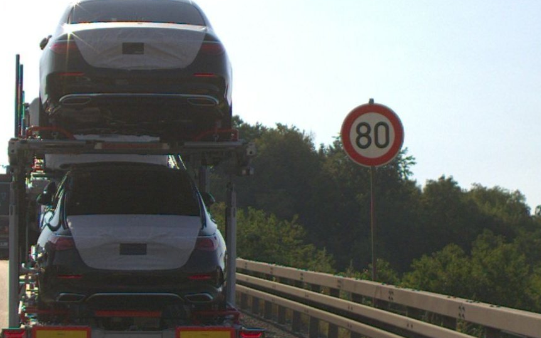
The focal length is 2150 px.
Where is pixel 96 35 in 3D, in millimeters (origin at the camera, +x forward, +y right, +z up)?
(20015, -1614, 1238)

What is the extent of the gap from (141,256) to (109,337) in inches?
32.4

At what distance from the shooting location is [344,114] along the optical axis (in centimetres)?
2533

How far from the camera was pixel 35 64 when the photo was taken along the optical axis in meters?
24.4

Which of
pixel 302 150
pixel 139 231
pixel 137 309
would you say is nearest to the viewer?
pixel 139 231

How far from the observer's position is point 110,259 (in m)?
19.9

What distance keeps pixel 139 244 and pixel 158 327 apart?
2130 mm

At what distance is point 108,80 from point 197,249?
1.77 meters

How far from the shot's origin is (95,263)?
65.5 feet

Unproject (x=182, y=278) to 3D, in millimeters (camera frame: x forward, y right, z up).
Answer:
(20071, -816, -1012)

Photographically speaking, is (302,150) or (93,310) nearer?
(93,310)

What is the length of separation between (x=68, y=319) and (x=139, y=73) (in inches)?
99.3

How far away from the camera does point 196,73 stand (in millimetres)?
20000

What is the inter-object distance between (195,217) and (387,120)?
5.33m

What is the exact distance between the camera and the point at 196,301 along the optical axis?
792 inches

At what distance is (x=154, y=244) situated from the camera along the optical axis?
19.9 meters

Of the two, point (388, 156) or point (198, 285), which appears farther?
point (388, 156)

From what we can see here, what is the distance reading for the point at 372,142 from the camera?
25194mm

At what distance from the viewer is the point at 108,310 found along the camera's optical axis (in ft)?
72.1

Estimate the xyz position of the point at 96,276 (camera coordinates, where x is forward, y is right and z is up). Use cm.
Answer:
(1981, -160, -99)

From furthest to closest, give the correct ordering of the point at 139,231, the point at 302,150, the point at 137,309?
1. the point at 302,150
2. the point at 137,309
3. the point at 139,231

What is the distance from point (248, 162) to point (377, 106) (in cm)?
229

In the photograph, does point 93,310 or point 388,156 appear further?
point 388,156
